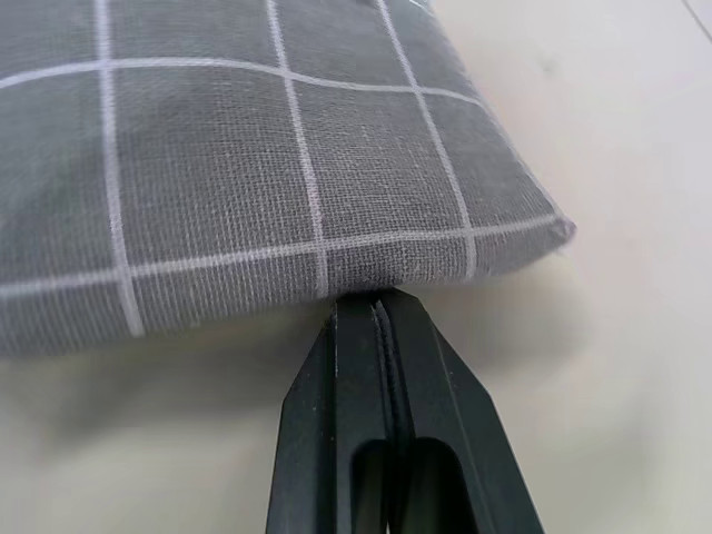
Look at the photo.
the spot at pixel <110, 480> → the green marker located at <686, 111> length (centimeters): green marker not visible
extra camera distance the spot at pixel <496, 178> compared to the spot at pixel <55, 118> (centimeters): 2.5
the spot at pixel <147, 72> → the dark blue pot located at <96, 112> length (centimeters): no dark blue pot visible
